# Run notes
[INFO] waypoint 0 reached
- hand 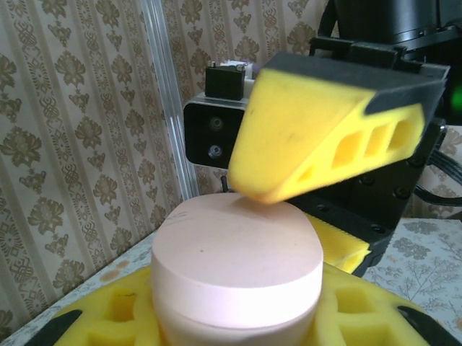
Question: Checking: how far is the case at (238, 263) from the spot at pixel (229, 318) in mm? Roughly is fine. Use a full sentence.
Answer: The 3D distance between the case at (238, 263) and the spot at pixel (229, 318) comes to 10 millimetres.

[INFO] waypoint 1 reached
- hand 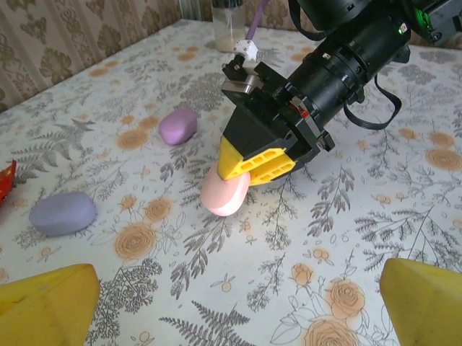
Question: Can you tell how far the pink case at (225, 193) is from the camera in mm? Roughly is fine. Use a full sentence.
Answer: From the viewpoint of this photo, the pink case at (225, 193) is 262 millimetres away.

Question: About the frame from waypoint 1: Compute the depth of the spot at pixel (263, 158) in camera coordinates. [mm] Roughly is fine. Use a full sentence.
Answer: In camera coordinates, the spot at pixel (263, 158) has a depth of 245 millimetres.

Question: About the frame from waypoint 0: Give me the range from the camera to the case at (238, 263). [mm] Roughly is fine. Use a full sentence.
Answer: In camera coordinates, the case at (238, 263) has a depth of 53 millimetres.

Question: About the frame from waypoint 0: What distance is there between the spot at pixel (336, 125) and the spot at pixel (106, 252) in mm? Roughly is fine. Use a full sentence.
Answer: The spot at pixel (336, 125) and the spot at pixel (106, 252) sit about 697 millimetres from each other.

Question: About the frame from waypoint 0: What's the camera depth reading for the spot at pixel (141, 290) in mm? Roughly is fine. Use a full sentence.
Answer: The spot at pixel (141, 290) appears at a camera distance of 68 millimetres.

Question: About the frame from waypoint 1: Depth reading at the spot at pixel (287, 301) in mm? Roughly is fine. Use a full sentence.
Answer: The camera is separated from the spot at pixel (287, 301) by 228 millimetres.

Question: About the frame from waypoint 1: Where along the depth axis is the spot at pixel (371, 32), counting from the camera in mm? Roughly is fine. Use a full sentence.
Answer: In camera coordinates, the spot at pixel (371, 32) has a depth of 227 millimetres.

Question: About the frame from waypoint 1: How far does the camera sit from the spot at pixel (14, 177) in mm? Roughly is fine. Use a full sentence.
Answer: Looking through the camera, the spot at pixel (14, 177) is about 358 millimetres away.

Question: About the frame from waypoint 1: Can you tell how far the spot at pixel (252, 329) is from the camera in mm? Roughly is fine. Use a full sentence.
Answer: The distance from the camera to the spot at pixel (252, 329) is 215 millimetres.

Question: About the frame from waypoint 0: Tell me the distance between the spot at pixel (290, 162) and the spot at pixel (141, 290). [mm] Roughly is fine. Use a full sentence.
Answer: Measured in 3D, the distance from the spot at pixel (290, 162) to the spot at pixel (141, 290) is 47 millimetres.

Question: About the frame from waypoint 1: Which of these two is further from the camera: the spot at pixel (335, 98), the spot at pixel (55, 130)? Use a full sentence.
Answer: Given the spot at pixel (335, 98) and the spot at pixel (55, 130), the farther one from the lens is the spot at pixel (55, 130).

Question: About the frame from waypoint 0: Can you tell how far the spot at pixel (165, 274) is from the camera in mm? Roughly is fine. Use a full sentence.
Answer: The spot at pixel (165, 274) is at a depth of 52 millimetres.

